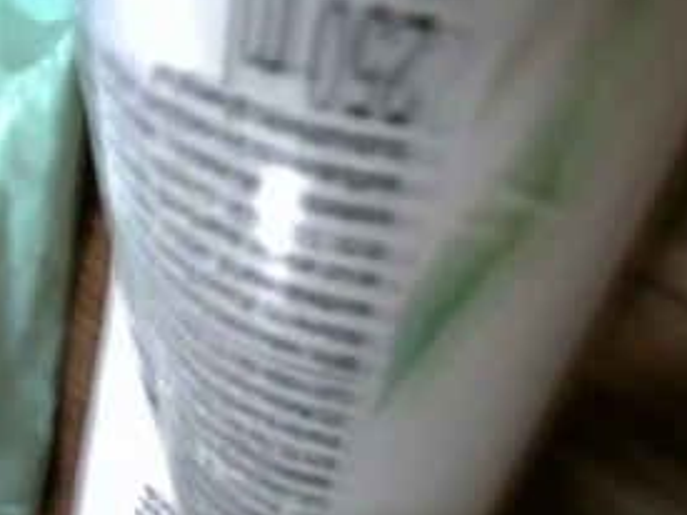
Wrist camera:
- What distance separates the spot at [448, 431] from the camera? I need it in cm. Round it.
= 7
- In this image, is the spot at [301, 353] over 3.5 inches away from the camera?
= no
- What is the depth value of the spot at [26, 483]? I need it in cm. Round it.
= 15
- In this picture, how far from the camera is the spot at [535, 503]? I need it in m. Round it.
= 0.09
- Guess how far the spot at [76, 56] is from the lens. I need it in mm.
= 104
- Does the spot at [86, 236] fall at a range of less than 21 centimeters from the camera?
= yes
